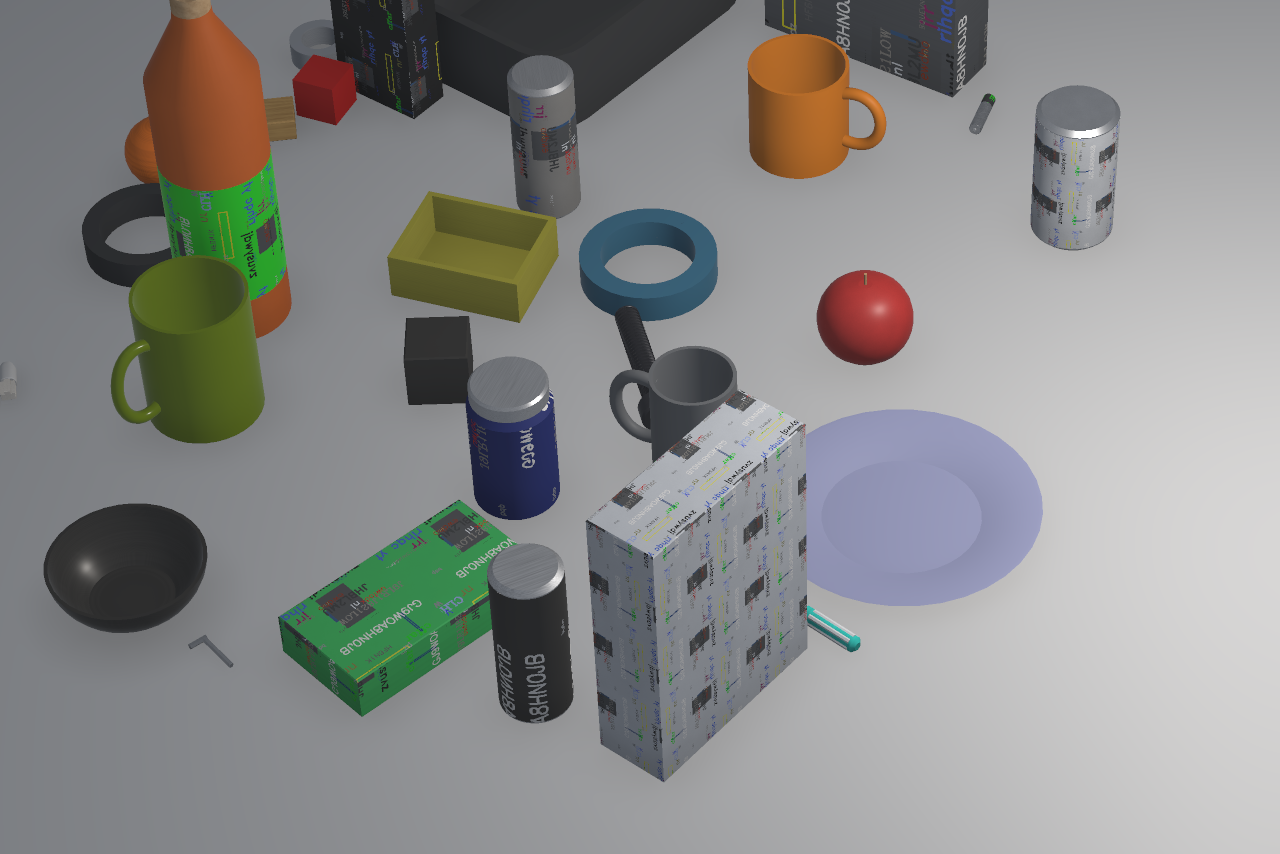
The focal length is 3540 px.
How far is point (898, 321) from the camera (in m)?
2.71
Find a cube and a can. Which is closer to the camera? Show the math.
Cube: pixel (324, 89), depth ≈ 297.2 cm
Can: pixel (530, 632), depth ≈ 242.3 cm
Depths: 242.3 < 297.2
Answer: can
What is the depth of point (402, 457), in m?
2.69
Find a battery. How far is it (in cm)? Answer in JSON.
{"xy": [982, 113], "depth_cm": 295.8}
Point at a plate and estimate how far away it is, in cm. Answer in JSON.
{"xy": [915, 507], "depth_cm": 262.9}
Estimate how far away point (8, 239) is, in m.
2.90
